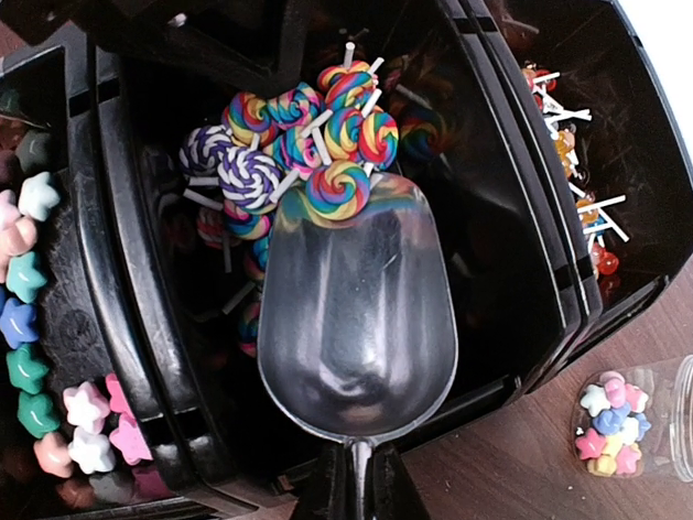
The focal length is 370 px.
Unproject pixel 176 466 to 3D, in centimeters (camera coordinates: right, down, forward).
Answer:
(-4.4, 5.3, 7.9)

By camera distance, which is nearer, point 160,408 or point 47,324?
point 160,408

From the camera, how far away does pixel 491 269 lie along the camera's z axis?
0.443ft

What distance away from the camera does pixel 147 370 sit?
0.082 meters

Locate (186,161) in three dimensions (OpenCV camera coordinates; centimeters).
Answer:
(-6.7, -4.1, 14.4)

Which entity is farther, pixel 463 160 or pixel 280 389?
pixel 463 160

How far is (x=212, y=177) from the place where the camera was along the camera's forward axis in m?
0.146

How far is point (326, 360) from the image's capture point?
0.365 ft

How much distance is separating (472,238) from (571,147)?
121 millimetres

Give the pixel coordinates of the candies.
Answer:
(22, 327)

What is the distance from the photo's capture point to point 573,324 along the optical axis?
0.341 feet

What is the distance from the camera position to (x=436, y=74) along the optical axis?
0.128 metres

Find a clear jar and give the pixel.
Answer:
(680,415)

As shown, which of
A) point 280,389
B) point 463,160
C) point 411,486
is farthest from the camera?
point 463,160

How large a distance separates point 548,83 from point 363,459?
9.46 inches

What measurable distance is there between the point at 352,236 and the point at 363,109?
51mm

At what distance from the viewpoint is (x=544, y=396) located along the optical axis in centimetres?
22.4

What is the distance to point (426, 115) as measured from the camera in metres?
0.145

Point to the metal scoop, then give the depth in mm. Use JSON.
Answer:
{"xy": [357, 327], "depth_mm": 117}

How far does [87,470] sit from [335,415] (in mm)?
125
